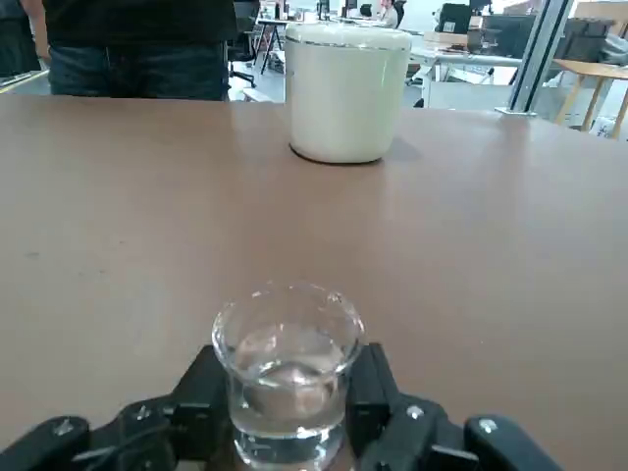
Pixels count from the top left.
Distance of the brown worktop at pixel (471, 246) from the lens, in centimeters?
It's about 30 centimeters away.
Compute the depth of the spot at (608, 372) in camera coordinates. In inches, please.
Approximately 8 inches.
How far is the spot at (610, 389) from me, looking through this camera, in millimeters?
Its depth is about 188 millimeters.
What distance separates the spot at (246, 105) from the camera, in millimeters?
649 millimeters or so.
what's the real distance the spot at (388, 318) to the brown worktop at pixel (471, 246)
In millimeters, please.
119 millimeters or so.
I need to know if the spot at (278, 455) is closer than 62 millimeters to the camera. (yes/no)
no
